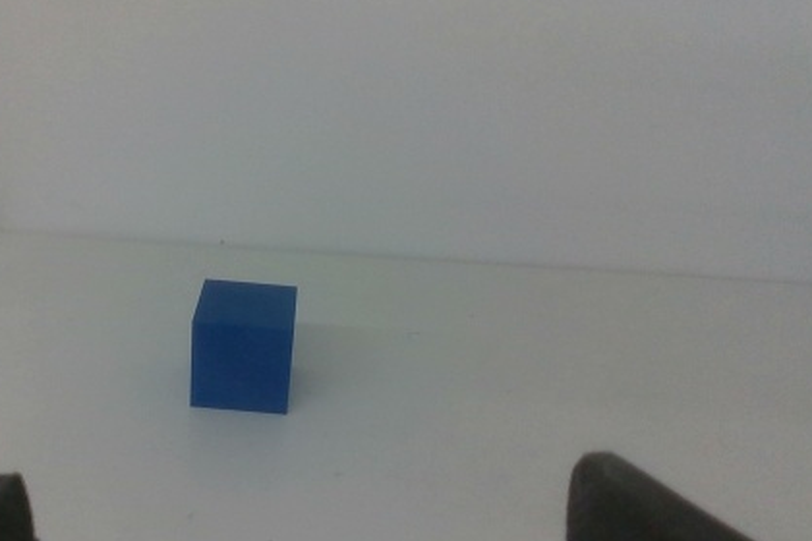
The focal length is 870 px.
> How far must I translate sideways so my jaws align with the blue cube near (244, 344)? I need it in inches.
Left: 0.8 inches.
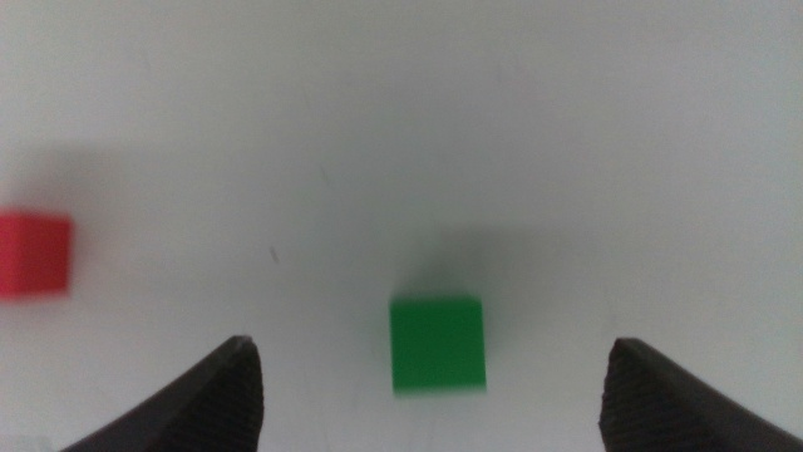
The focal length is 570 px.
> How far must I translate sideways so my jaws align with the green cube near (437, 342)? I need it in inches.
Right: 0.4 inches.
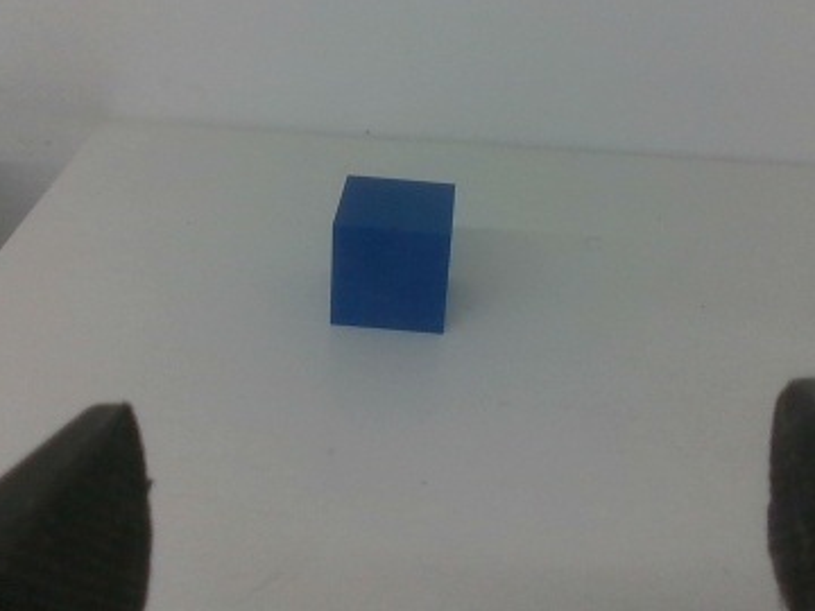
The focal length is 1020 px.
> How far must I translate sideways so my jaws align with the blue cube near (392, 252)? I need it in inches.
Left: 0.8 inches.
